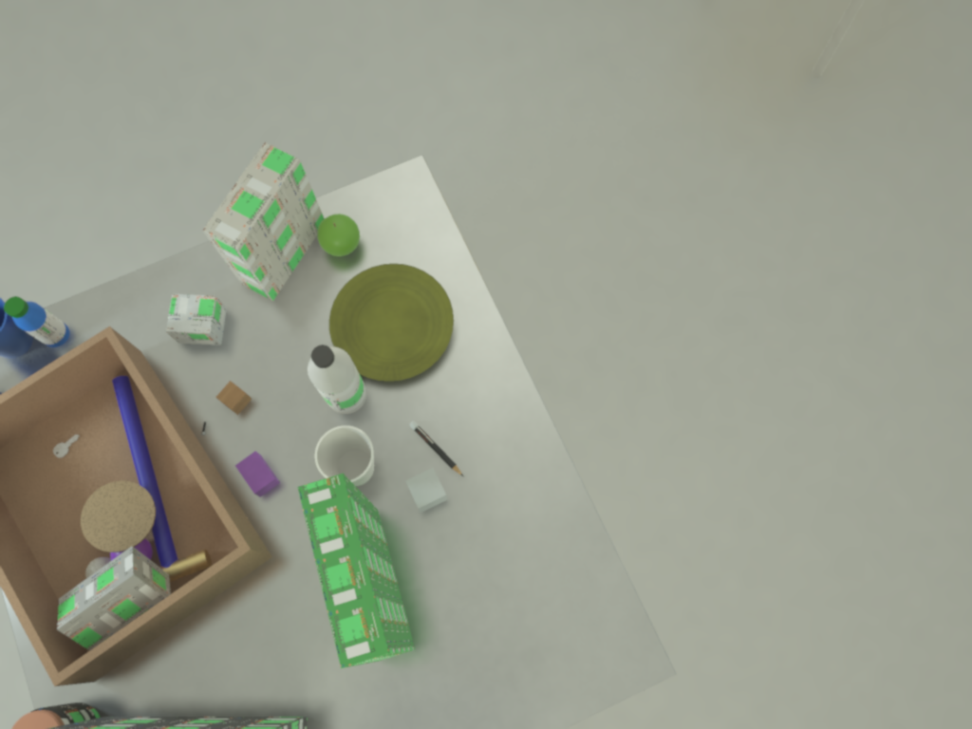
The bottle at <337, 379>: less than 1.6 feet from camera? -> No
The pencil at <435, 447>: less than 2 feet from camera? -> No
The key at <65, 447>: less than 3 feet from camera? -> No
The cube at <233, 398>: less than 8.6 feet from camera? -> Yes
Pixel <55, 461>: less than 2.8 feet from camera? -> No
Pixel <206, 599>: less than 7 feet from camera? -> Yes
